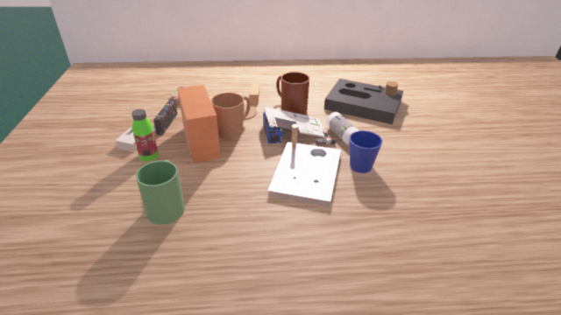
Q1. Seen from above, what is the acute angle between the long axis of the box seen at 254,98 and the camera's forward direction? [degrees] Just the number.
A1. 1

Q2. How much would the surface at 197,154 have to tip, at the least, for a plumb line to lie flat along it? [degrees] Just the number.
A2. 0

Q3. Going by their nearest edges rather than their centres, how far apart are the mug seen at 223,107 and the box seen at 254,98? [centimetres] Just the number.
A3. 9

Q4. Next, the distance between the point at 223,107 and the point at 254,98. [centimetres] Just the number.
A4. 15

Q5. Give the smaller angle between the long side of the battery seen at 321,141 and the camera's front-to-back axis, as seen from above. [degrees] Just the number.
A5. 89

